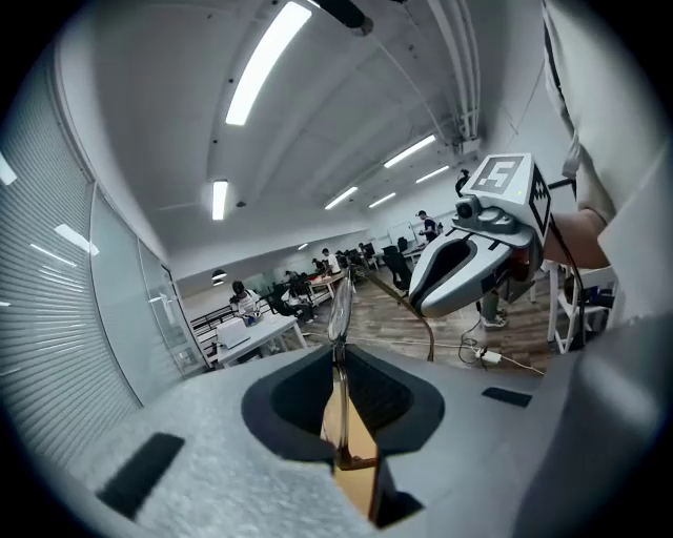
Given pixel (x=291, y=219) and pixel (x=415, y=149), return the one closer to the camera.

pixel (x=415, y=149)

Pixel (x=250, y=208) is how far from the camera?

4.13 m

For this image, determine the depth of pixel (x=249, y=299).

2.37 m

